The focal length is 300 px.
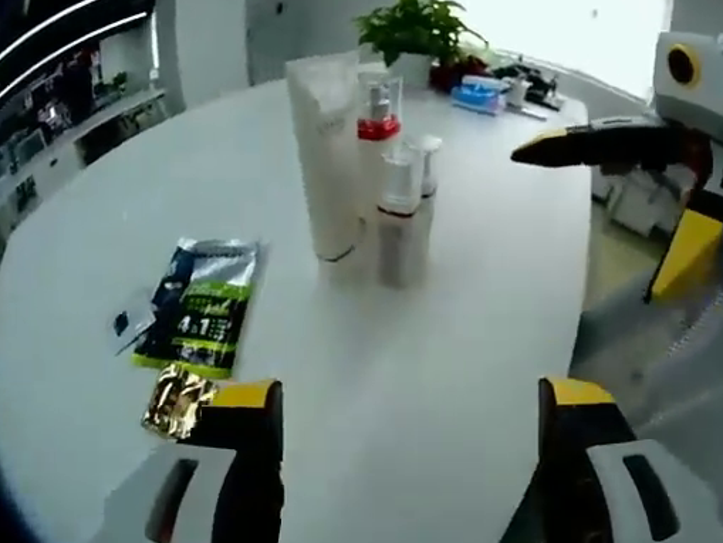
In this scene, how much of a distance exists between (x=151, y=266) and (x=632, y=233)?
240.0 centimetres

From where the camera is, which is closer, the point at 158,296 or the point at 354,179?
the point at 354,179

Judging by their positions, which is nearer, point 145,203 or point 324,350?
point 324,350

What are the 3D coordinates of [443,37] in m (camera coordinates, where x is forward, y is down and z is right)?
(0.699, -0.724, 0.230)

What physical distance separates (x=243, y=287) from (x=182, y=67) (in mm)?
2563

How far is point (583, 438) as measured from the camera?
0.194 ft

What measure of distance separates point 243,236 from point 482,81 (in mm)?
735

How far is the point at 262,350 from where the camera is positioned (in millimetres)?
225

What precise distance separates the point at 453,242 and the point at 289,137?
39.5 centimetres

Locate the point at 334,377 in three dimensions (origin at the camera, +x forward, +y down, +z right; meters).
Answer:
(0.210, 0.077, -0.021)

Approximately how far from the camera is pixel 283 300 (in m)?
0.26

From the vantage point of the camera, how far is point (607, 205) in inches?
62.20

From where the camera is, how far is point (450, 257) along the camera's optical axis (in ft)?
0.95

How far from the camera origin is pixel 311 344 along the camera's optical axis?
22.9 centimetres

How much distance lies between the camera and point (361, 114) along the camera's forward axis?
0.674 feet

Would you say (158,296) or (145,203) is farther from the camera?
(145,203)

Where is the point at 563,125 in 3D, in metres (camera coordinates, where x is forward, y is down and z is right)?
(0.685, -0.444, 0.603)

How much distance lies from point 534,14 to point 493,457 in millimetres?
2349

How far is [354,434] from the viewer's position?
7.06 inches

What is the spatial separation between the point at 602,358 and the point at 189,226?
0.47 metres

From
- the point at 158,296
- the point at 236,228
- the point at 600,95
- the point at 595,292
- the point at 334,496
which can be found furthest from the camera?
the point at 600,95

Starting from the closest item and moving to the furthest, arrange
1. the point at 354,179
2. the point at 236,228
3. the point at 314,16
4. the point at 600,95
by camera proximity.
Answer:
the point at 354,179, the point at 236,228, the point at 600,95, the point at 314,16

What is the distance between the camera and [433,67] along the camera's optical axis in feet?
2.69
